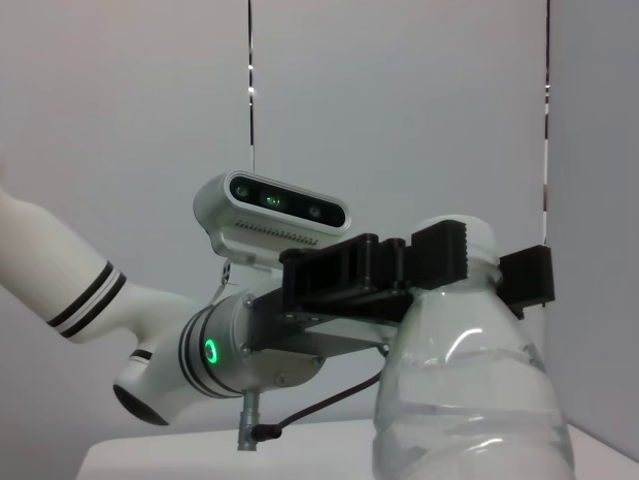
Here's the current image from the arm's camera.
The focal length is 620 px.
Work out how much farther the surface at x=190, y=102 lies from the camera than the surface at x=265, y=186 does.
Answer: 463 millimetres
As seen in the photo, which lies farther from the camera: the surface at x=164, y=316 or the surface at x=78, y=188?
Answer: the surface at x=78, y=188
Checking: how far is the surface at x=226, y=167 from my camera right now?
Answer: 798 millimetres
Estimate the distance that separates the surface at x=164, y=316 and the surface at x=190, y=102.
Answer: 404 millimetres
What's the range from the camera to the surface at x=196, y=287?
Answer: 805 millimetres
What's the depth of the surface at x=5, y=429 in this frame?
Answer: 784 millimetres
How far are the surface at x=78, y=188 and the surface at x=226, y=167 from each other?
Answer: 180 millimetres
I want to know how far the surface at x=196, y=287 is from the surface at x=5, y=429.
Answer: 291 millimetres
